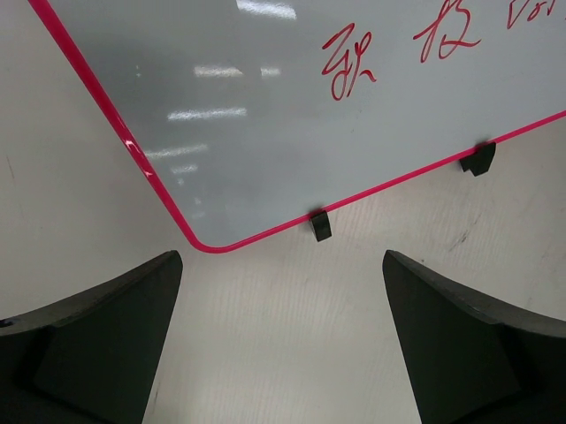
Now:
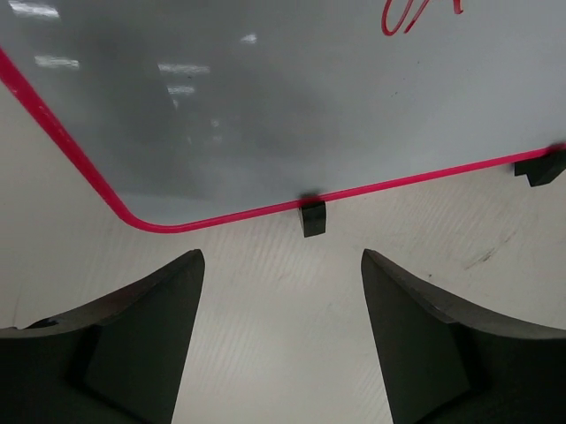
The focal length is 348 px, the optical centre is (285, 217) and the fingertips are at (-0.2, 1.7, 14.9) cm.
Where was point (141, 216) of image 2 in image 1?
[203, 241]
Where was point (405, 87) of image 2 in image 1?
[357, 126]
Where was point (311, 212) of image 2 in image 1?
[317, 220]
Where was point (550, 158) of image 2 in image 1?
[479, 153]
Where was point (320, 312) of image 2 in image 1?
[342, 303]
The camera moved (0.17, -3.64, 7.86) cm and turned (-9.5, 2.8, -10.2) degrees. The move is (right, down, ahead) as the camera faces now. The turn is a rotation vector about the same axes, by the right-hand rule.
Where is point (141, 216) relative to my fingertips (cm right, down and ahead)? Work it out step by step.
Same point in image 1: (203, 241)
Lens distortion: small
Corrected for the turn = (203, 241) rotated by (9.5, -2.8, 10.2) degrees = (186, 167)
Parallax in y = 167 - 216 = -49 px
Pixels from centre = 167 - 217 = -50 px
Depth = (focal length * move down - pixels from centre * move ahead) / parallax = (348 * (-3.64) - (-50) * 7.86) / (-49) = (-1266.72 - (-393)) / (-49) = -873.72 / (-49) = 17.8 cm
Right of the camera = (x - centre x) * depth / focal length = (141 - 285) * 17.8 / 348 = -7.4 cm
Down from the camera = (y - centre y) * depth / focal length = (216 - 217) * 17.8 / 348 = -0.1 cm
From the fingertips = (right, down, depth) - fingertips = (-7.4, -0.1, 17.8) - (-0.2, 1.7, 14.9) = (-7.2, -1.8, 2.9) cm
Between the fingers? no
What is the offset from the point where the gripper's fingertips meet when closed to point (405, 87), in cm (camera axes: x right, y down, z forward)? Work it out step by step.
Same point in image 1: (357, 126)
Lens distortion: small
Corrected for the turn = (357, 126) rotated by (9.5, -2.8, 10.2) degrees = (364, 76)
Parallax in x = 364 - 405 = -41 px
Pixels from centre = 364 - 285 = 79 px
Depth = (focal length * move right - pixels from centre * move ahead) / parallax = (348 * 0.17 - 79 * 7.86) / (-41) = (59.16 - 620.94) / (-41) = -561.78 / (-41) = 13.7 cm
Right of the camera = (x - centre x) * depth / focal length = (405 - 285) * 13.7 / 348 = 4.7 cm
Down from the camera = (y - centre y) * depth / focal length = (87 - 217) * 13.7 / 348 = -5.1 cm
From the fingertips = (right, down, depth) - fingertips = (4.7, -5.1, 13.7) - (-0.2, 1.7, 14.9) = (4.9, -6.8, -1.2) cm
Between the fingers? no
